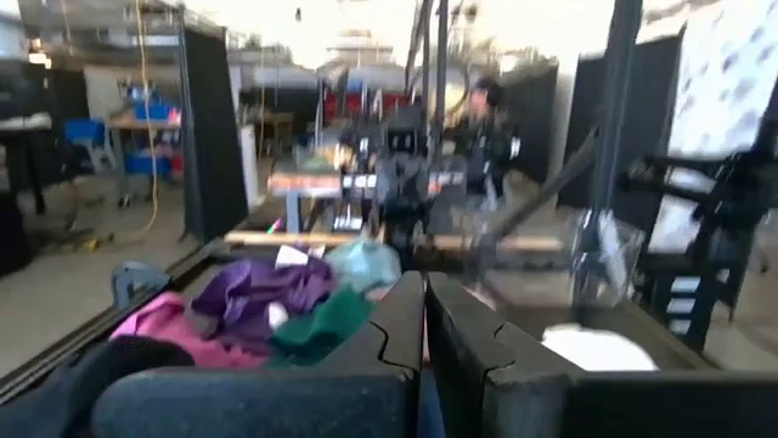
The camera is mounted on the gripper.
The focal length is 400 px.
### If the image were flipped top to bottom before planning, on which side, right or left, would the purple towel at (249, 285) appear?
left

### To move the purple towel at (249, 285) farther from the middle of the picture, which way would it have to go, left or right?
left

